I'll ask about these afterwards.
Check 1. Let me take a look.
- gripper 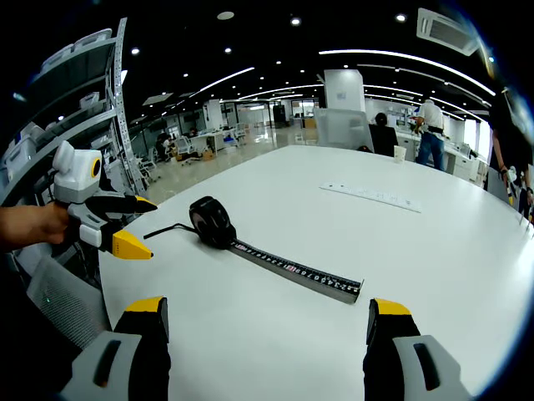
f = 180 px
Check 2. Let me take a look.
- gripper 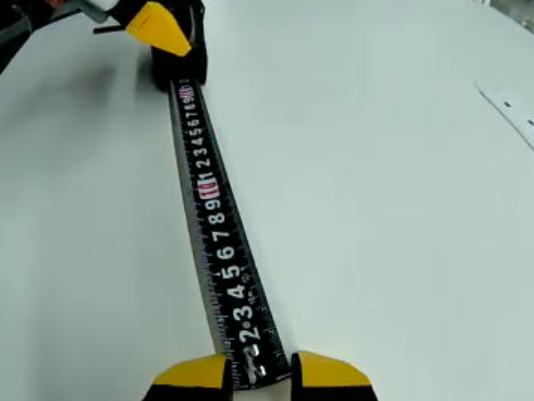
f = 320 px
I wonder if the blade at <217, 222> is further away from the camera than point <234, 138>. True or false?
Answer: false
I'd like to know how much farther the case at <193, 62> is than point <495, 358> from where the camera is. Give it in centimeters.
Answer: 11.6 centimeters
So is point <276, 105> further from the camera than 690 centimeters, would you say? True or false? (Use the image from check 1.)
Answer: false
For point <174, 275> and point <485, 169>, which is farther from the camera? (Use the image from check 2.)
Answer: point <485, 169>
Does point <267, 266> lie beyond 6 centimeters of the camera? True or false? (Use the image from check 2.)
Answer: true
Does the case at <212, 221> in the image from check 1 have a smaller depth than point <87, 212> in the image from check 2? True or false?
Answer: false
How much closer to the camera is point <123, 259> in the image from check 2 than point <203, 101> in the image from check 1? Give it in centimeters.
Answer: 485.0 centimeters
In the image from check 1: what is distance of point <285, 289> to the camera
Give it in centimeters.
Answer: 21.6 centimeters
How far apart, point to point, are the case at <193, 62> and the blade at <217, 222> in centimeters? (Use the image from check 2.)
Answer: 14.7 centimeters
